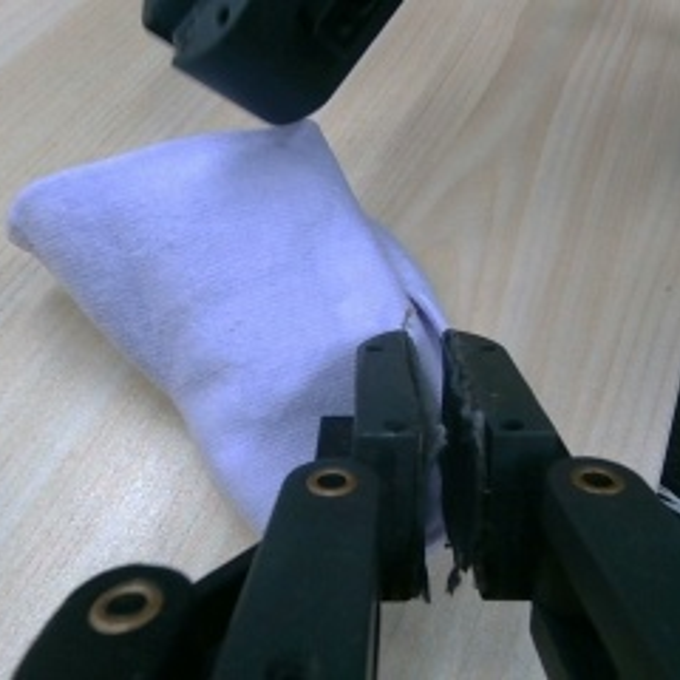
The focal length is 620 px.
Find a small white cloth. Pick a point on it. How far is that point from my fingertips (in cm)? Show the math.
Where the fingertips would meet: at (429, 381), depth ≈ 11.4 cm
Small white cloth: at (208, 239), depth ≈ 10.5 cm
Ahead = object depth − fingertip depth = 10.5 − 11.4 = -0.9 cm
Right of the fingertips ≈ -3.8 cm
Down from the fingertips ≈ -2.5 cm
Total distance = √(ahead² + right² + down²) = √((-0.9)² + (-3.8)² + (-2.5)²) = 4.6 cm
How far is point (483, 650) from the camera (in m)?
0.112
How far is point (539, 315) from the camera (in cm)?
15.0
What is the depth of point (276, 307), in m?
0.105
